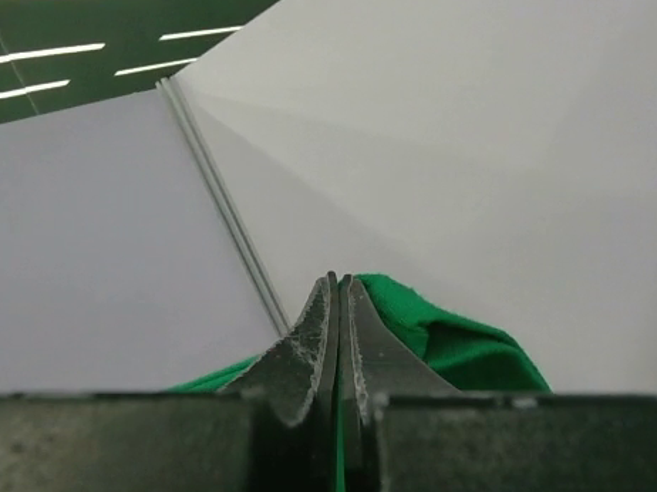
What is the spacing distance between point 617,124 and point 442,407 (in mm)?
806

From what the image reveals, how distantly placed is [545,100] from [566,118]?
3.9cm

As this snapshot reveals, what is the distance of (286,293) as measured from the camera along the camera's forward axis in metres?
1.240

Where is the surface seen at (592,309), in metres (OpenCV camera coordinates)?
(0.409, 0.098, 0.851)

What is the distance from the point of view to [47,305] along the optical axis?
0.958 m

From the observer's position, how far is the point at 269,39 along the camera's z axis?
994 mm

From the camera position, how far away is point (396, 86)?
2.914 feet

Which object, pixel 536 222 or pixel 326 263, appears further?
pixel 326 263

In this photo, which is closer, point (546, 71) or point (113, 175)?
point (546, 71)

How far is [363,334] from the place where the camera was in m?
0.103

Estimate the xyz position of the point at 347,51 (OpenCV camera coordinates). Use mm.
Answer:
(33, -325, 914)

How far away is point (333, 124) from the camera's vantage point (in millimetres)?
989

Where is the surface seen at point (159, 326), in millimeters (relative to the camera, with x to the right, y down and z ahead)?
(-323, 153, 1089)

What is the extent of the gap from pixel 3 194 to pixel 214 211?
410 mm

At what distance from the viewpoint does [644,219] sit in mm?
751

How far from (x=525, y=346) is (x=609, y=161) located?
0.354 m

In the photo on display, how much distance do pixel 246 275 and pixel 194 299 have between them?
14.5cm

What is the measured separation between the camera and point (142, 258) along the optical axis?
42.93 inches

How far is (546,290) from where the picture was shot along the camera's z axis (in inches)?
34.76

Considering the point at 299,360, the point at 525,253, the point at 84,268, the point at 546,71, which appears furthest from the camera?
the point at 84,268

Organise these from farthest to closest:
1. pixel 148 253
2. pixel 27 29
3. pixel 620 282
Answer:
pixel 27 29 → pixel 148 253 → pixel 620 282

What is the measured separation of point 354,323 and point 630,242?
79.1 cm

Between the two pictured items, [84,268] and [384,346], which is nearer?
[384,346]
